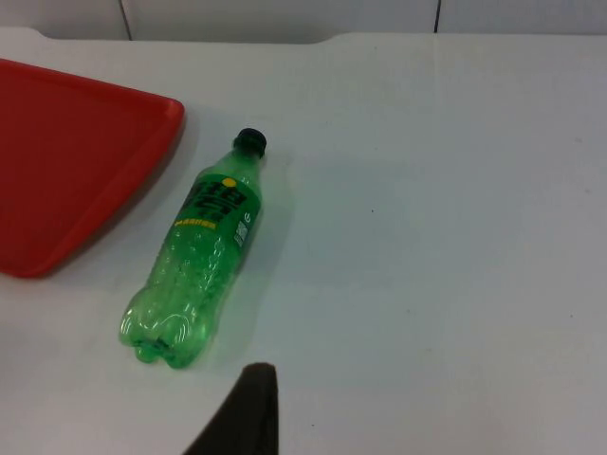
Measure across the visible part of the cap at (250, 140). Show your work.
True size ≈ 2.8 cm
Edge pixels: (238, 135), (265, 147)
Apparent size = √((265 − 238)² + (147 − 135)²) = 30 px
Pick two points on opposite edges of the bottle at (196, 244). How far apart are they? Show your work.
True size ≈ 6.0 cm
Edge pixels: (169, 230), (237, 266)
Apparent size = √((237 − 169)² + (266 − 230)²) = 77 px
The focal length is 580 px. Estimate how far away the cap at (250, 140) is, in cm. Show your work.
Depth = focal length × true size ÷ apparent size = 580 × 2.8 ÷ 30 = 54.1 cm
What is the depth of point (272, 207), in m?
0.54
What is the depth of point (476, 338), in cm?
43.8
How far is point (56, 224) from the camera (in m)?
0.53
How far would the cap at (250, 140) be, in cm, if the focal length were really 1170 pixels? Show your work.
Depth = focal length × true size ÷ apparent size = 1170 × 2.8 ÷ 30 = 109.2 cm
